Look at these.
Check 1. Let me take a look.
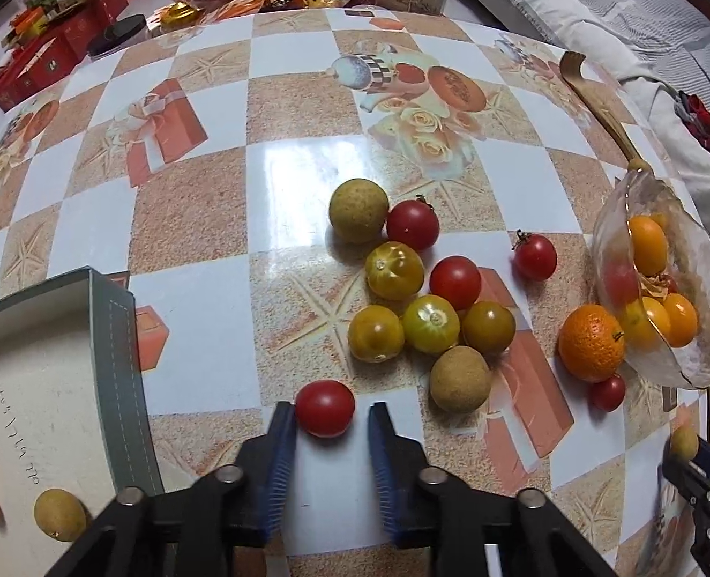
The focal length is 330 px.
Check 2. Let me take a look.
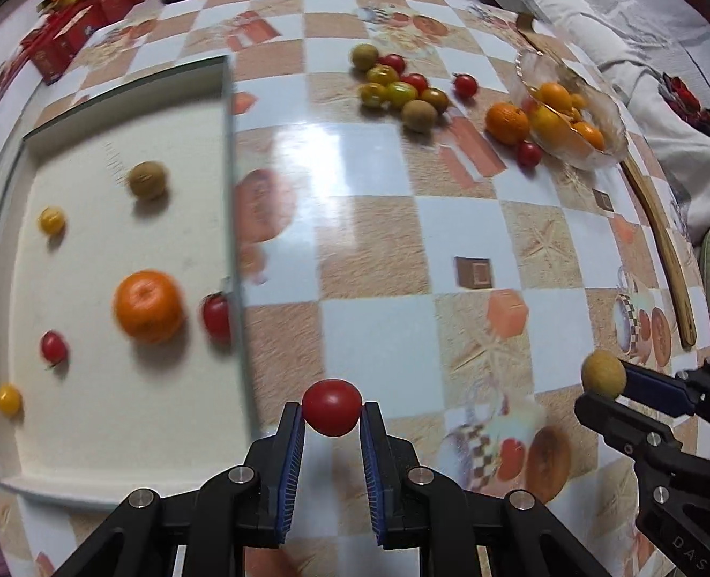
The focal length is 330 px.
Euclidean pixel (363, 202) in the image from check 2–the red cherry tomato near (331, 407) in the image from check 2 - 14 cm
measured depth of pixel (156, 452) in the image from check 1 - 11 cm
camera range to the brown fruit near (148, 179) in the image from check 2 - 17 cm
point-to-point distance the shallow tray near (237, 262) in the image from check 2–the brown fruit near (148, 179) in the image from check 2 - 8 cm
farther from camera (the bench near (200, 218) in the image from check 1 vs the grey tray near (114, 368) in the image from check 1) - the bench
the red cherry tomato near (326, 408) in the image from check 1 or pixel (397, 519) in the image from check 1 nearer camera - pixel (397, 519) in the image from check 1
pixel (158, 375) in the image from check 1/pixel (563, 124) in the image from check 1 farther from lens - pixel (563, 124) in the image from check 1
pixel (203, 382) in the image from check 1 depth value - 12 cm
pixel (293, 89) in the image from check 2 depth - 23 cm
